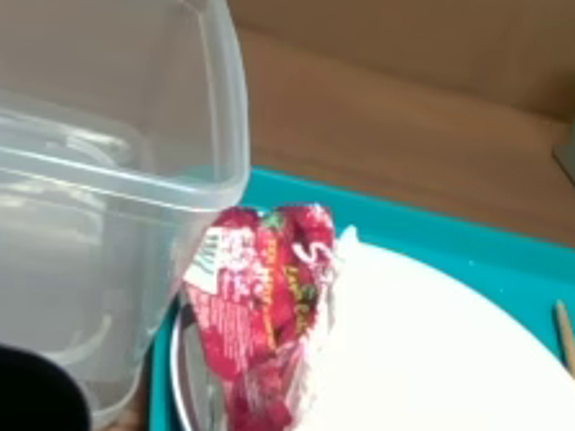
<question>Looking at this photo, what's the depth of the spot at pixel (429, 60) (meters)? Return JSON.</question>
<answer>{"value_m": 0.647}</answer>
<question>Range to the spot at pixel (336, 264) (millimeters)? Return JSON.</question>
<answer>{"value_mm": 356}</answer>
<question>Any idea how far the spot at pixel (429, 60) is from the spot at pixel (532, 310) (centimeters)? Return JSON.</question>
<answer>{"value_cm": 26.1}</answer>
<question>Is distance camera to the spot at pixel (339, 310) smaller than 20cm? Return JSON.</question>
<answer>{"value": false}</answer>
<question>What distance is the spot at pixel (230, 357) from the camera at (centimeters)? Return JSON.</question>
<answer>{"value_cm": 29.8}</answer>
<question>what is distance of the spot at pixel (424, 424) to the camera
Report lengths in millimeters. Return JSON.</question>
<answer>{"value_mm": 349}</answer>
